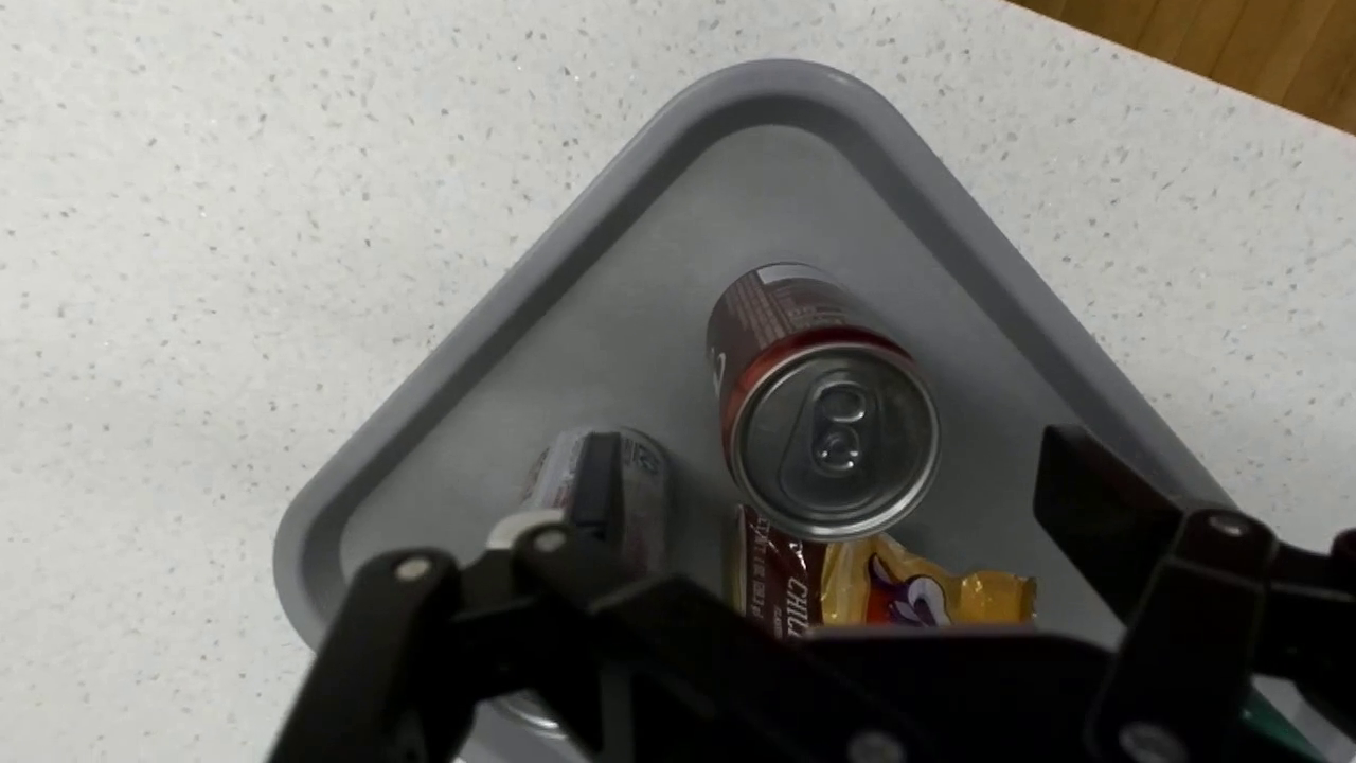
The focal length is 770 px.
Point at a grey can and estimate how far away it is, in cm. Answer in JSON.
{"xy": [831, 427], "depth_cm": 19.3}
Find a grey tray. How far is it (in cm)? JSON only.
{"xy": [779, 167], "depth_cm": 27.4}
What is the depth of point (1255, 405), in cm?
30.9
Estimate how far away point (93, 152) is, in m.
0.270
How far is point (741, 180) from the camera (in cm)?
27.5
